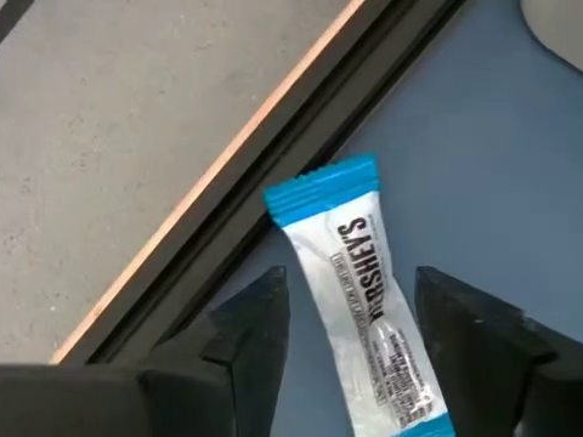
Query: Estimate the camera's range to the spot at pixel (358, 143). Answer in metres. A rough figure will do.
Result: 0.13
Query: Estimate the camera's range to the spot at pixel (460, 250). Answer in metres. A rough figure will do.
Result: 0.12
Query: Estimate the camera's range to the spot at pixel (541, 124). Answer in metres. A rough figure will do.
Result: 0.12
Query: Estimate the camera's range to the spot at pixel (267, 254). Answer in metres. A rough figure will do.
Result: 0.13
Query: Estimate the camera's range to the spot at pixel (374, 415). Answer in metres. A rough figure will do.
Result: 0.10
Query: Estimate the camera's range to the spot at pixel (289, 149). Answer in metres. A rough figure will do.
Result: 0.12
